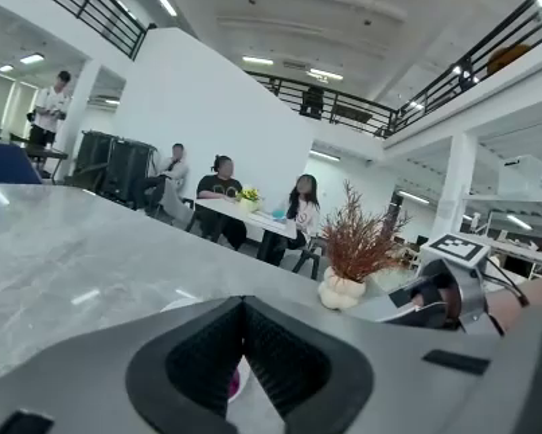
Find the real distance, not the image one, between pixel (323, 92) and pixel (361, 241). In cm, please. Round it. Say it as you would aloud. Five hundred four centimetres
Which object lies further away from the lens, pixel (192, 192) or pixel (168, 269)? Pixel (192, 192)
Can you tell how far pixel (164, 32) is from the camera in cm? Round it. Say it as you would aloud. Two hundred eighty-five centimetres
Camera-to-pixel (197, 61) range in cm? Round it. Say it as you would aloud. Two hundred eighty-eight centimetres
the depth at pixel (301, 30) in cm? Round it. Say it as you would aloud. Four hundred sixty-one centimetres
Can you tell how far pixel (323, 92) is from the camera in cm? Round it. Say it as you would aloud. Four hundred thirty-three centimetres
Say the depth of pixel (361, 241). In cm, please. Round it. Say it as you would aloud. Forty-three centimetres
